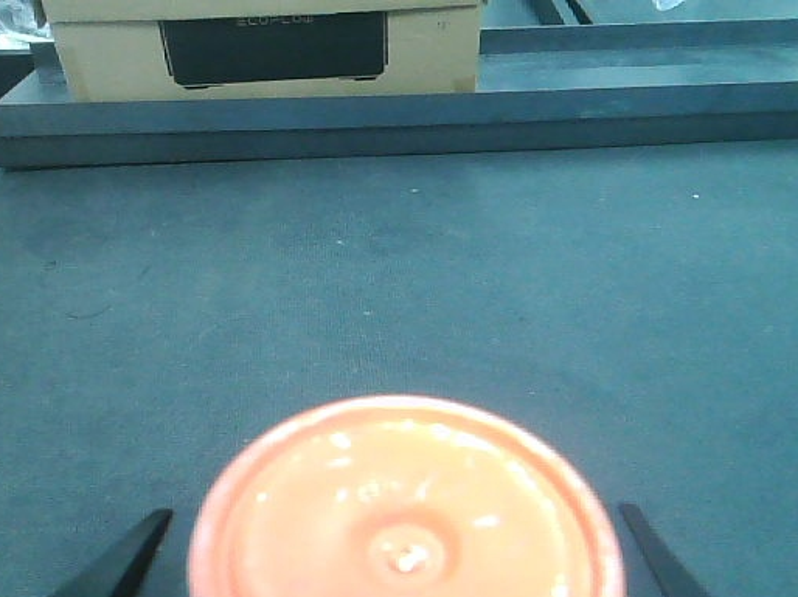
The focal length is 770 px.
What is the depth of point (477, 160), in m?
0.903
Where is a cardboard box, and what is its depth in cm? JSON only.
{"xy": [126, 50], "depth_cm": 80.2}
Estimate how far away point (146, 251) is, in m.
0.772
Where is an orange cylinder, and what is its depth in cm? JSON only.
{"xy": [405, 566], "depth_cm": 8.5}
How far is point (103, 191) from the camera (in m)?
0.857
